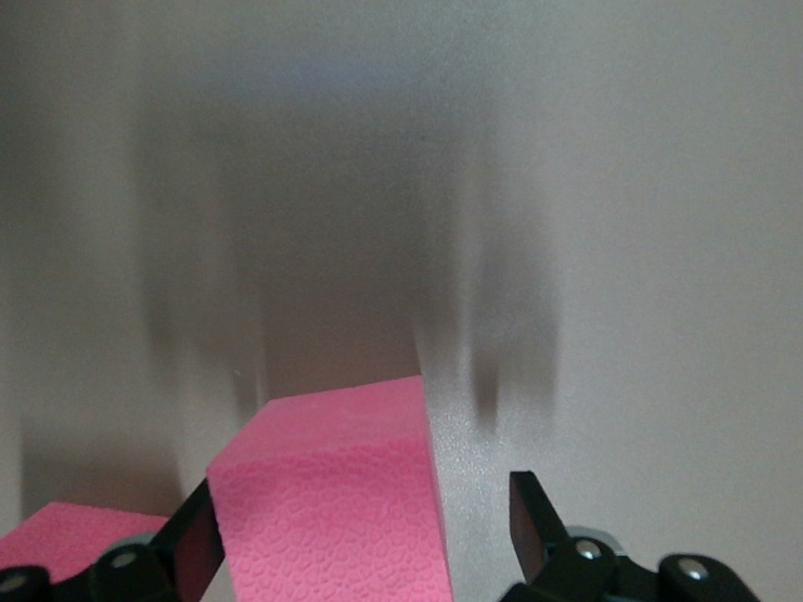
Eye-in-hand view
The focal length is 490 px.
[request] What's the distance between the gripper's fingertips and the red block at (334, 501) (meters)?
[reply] It's 0.039 m.
